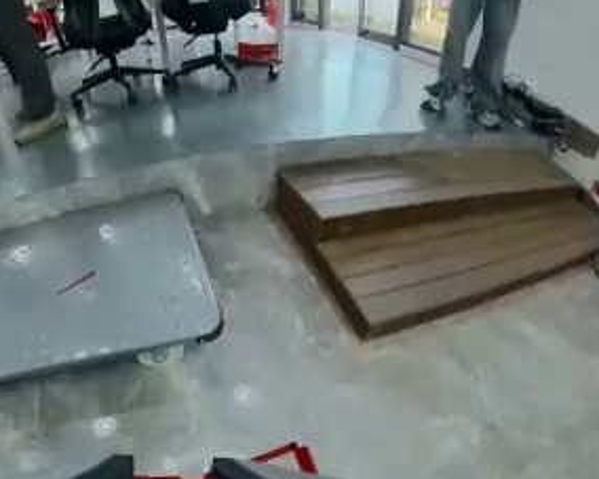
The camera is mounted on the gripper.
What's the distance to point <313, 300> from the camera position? The range from the camera to point <313, 300> is 40.6 inches.
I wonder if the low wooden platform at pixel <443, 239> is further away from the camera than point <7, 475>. Yes
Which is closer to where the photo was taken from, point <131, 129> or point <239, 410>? Comparing point <131, 129> and point <239, 410>, the smaller distance from the camera belongs to point <239, 410>.
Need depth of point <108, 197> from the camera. The depth at point <108, 197> is 39.4 inches.
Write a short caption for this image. Wooden steps and a grey wheeled platform beside a raised indoor floor.
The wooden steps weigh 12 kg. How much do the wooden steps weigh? The wooden steps weigh 12 kg.
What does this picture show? It shows an indoor space with wooden steps leading up to a raised shiny floor, a flat grey platform on wheels to the left, and office chairs and people's legs in the background.
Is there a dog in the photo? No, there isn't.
